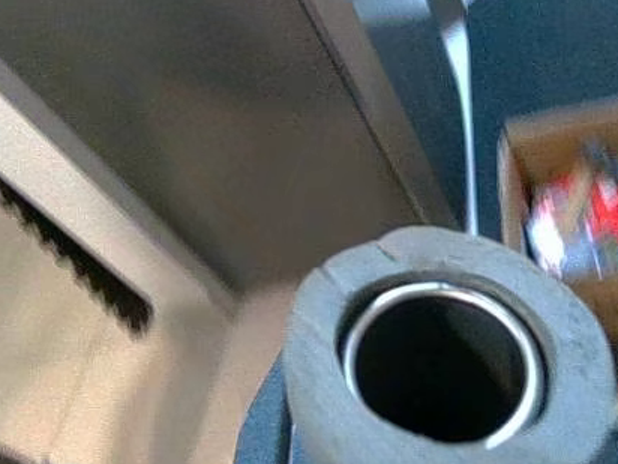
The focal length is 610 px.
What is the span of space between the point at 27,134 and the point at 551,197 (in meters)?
0.862

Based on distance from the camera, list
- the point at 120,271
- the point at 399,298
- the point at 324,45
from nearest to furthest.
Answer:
the point at 399,298 → the point at 324,45 → the point at 120,271

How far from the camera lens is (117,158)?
3.500ft

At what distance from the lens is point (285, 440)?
0.073 metres

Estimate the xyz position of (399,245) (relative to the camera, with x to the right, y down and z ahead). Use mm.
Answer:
(10, 1, 69)

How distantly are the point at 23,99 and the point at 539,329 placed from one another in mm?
1052

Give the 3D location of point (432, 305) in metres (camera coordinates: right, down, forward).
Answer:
(0.014, 0.008, 0.066)

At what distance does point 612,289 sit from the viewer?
78.7cm

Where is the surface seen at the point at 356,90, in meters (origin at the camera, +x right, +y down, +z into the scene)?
(0.071, -0.208, 0.891)

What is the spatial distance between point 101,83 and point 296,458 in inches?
38.35

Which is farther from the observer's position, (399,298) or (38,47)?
(38,47)

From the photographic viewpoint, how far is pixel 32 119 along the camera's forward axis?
98.5 cm

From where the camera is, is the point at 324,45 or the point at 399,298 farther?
the point at 324,45

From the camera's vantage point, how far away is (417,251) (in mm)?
68

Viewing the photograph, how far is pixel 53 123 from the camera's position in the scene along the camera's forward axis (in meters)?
1.012

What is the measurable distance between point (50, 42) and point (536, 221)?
0.805 meters

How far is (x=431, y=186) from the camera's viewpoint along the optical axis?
1.010m

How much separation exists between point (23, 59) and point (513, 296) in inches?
40.83

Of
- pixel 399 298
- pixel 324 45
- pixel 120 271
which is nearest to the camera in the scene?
pixel 399 298

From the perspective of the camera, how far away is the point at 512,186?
964 millimetres

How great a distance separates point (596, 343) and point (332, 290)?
0.092 ft

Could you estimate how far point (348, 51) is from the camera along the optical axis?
0.845m
